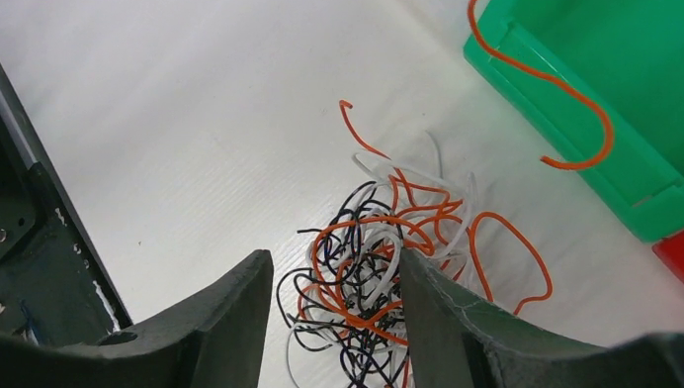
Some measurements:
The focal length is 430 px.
further back: point x=235, y=288 or point x=655, y=314: Point x=655, y=314.
Euclidean distance point x=655, y=314 to point x=316, y=255: 16.4 cm.
camera range to point x=316, y=255: 24.1 cm.
